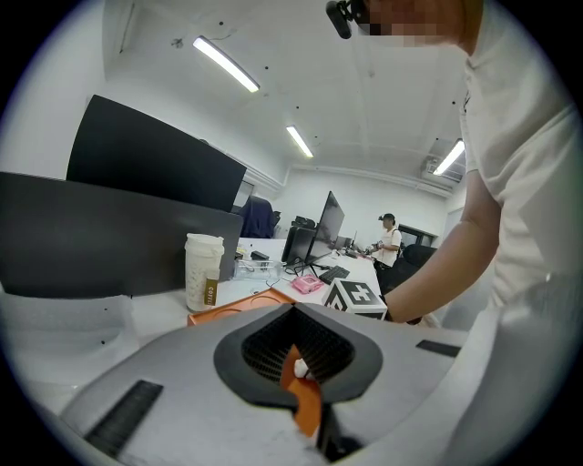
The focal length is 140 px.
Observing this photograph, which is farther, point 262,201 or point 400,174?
point 400,174

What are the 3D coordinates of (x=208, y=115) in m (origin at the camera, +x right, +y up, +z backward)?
(-1.927, 2.691, -2.262)

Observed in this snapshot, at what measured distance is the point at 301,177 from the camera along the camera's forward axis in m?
4.564

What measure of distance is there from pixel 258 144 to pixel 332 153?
7.551 ft

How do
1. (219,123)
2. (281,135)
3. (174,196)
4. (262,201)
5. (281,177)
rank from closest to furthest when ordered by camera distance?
(174,196), (262,201), (219,123), (281,135), (281,177)

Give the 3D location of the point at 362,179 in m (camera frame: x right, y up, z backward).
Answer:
(2.055, 1.562, -3.656)

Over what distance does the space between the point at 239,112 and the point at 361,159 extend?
144.78 inches

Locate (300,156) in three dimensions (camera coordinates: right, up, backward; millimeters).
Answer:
(274, 2746, -4540)

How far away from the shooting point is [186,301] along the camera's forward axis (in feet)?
0.981

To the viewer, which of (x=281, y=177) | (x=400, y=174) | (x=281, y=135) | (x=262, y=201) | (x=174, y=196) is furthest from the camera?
(x=281, y=177)

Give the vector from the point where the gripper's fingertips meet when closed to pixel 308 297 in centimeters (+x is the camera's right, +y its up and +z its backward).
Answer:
(6.0, -22.7, -44.8)

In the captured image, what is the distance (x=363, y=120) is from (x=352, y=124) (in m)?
0.413

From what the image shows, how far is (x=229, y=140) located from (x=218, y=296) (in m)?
3.835

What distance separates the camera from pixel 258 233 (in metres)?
1.512

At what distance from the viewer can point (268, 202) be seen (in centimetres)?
164.7

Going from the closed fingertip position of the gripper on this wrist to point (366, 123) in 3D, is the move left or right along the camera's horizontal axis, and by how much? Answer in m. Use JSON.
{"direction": "right", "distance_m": 1.533}

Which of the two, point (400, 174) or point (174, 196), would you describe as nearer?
point (174, 196)

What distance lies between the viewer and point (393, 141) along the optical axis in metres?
2.530

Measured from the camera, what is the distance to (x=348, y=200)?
150.06 inches

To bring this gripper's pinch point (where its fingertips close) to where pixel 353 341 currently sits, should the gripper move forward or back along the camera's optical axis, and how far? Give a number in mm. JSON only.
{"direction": "back", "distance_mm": 57}

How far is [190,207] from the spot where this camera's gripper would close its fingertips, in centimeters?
35.3

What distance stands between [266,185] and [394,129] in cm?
395.4

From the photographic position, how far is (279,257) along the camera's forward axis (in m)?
0.989

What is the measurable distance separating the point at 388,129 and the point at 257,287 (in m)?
3.829

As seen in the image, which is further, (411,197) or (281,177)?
(281,177)

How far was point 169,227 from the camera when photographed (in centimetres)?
27.1

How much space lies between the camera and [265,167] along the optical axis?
406.5 centimetres
